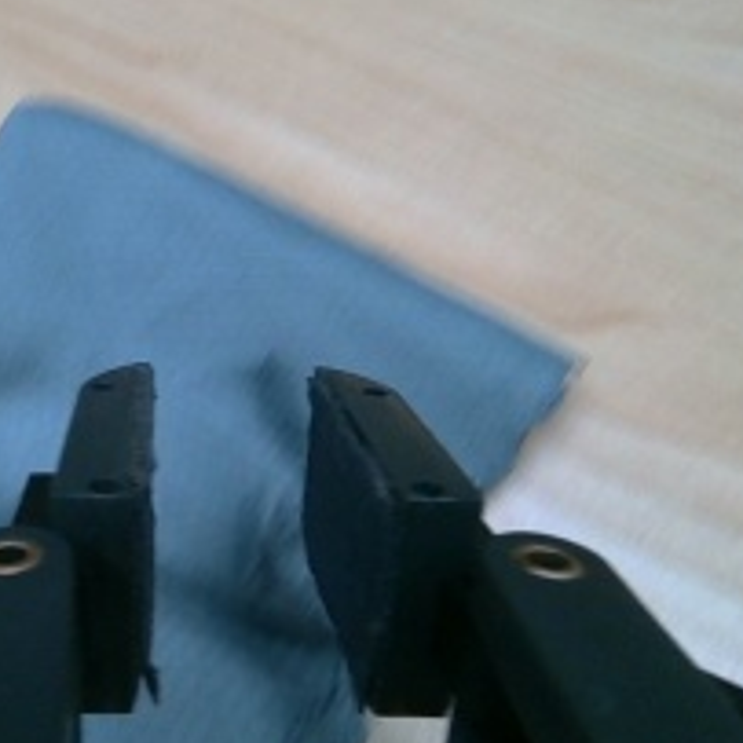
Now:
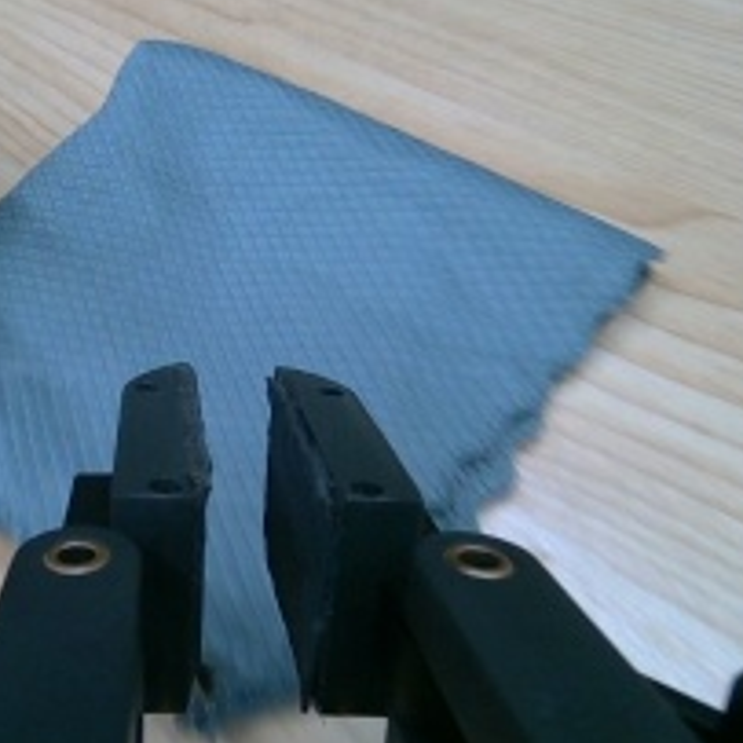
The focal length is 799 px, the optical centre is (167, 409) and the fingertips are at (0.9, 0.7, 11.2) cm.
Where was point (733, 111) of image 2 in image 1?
[665, 191]
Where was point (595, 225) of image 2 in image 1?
[511, 331]
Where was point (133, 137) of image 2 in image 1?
[11, 217]
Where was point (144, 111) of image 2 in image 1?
[22, 187]
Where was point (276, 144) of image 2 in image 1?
[165, 229]
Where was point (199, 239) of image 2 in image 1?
[91, 333]
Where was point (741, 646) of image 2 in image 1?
out of view
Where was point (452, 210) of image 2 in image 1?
[359, 308]
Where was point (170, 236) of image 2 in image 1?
[57, 330]
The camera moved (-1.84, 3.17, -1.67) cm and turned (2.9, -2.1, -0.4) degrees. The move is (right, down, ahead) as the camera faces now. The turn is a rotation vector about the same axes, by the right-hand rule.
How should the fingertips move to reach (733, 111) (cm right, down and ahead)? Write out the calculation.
Match in image 1: (665, 191)
Lens distortion: small
With the camera's turn undone = (665, 191) rotated by (-2.9, 2.1, 0.4) degrees = (701, 233)
Parallax in y = 233 - 111 = 122 px
Pixels from centre = 233 - 409 = -176 px
Depth = (focal length * move down - pixels from centre * move ahead) / parallax = (799 * 3.17 - (-176) * (-1.67)) / 122 = (2532.83 - 293.92) / 122 = 2238.91 / 122 = 18.4 cm
Right of the camera ≈ 13.2 cm
Down from the camera ≈ -6.9 cm
From the fingertips = (right, down, depth) - fingertips = (13.2, -6.9, 18.4) - (0.9, 0.7, 11.2) = (12.3, -7.6, 7.2) cm
If I closed now, would that point be between the fingertips? no
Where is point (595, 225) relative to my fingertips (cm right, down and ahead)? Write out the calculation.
Match in image 1: (511, 331)
Lens distortion: small
With the camera's turn undone = (511, 331) rotated by (-2.9, 2.1, 0.4) degrees = (545, 373)
Parallax in y = 373 - 225 = 148 px
Pixels from centre = 373 - 409 = -36 px
Depth = (focal length * move down - pixels from centre * move ahead) / parallax = (799 * 3.17 - (-36) * (-1.67)) / 148 = (2532.83 - 60.12) / 148 = 2472.71 / 148 = 16.7 cm
Right of the camera = (x - centre x) * depth / focal length = (595 - 167) * 16.7 / 799 = 8.9 cm
Down from the camera = (y - centre y) * depth / focal length = (225 - 409) * 16.7 / 799 = -3.8 cm
From the fingertips = (right, down, depth) - fingertips = (8.9, -3.8, 16.7) - (0.9, 0.7, 11.2) = (8.0, -4.5, 5.5) cm
If I closed now, would that point be between the fingertips? no
